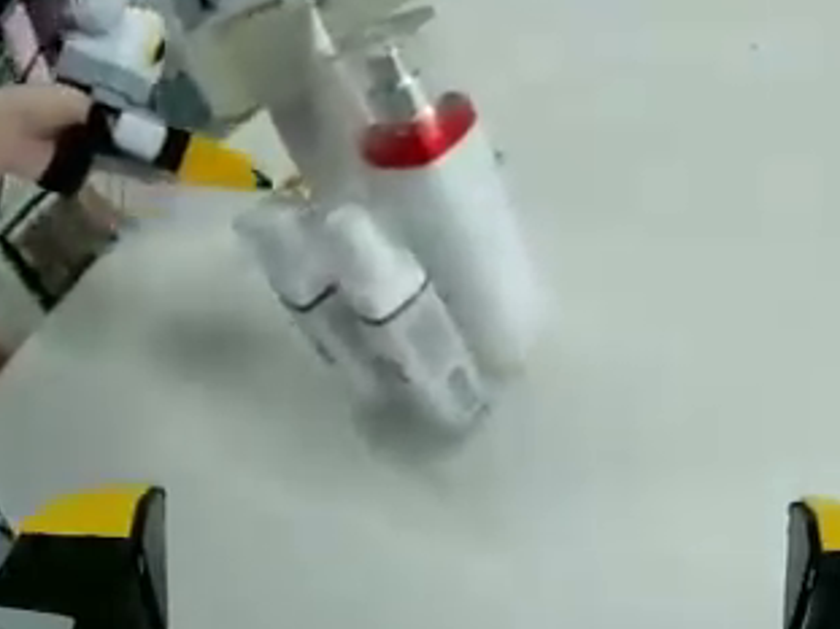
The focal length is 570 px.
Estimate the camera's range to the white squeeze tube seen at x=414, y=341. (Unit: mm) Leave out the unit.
206
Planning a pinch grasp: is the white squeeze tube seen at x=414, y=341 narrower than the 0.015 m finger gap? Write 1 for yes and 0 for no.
0
